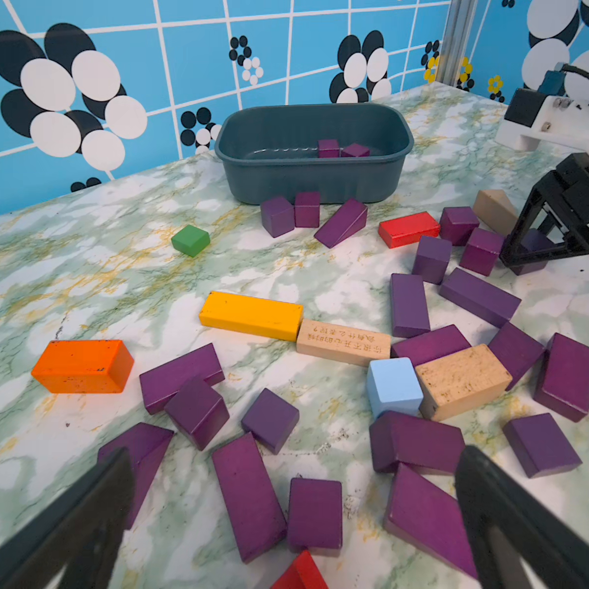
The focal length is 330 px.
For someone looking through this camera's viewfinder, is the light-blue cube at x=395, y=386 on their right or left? right
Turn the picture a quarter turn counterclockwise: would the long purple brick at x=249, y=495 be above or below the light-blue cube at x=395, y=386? below
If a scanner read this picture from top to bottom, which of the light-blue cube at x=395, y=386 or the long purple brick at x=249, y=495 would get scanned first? the light-blue cube
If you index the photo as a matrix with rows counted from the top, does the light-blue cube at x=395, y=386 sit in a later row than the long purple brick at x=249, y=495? no
